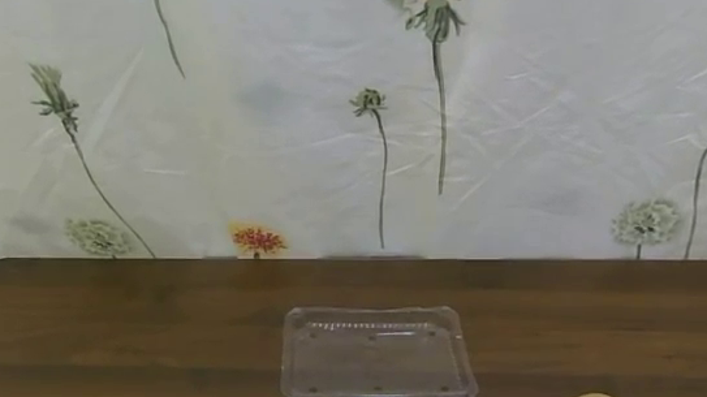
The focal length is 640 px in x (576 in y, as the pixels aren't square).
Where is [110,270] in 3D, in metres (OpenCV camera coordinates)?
(-0.294, 0.096, 0.747)

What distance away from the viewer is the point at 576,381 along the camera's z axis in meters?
0.639

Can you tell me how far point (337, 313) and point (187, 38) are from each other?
1.062 feet

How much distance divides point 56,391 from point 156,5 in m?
0.410

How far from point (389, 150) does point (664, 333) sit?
342mm

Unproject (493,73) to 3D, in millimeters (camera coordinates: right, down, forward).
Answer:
(119, -119, 591)

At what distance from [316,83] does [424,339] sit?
0.296 metres

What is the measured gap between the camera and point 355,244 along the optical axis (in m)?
0.755

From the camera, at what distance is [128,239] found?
725 millimetres

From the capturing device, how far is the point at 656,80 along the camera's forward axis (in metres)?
0.613

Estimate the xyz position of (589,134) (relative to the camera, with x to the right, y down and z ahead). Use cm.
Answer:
(22.1, -6.6, 64.9)

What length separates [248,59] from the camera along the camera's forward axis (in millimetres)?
587

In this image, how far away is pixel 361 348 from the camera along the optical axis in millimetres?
642

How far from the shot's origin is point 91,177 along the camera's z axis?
2.137ft

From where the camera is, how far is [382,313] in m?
0.657

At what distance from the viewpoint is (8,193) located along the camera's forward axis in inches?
26.09

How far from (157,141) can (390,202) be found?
0.260 metres
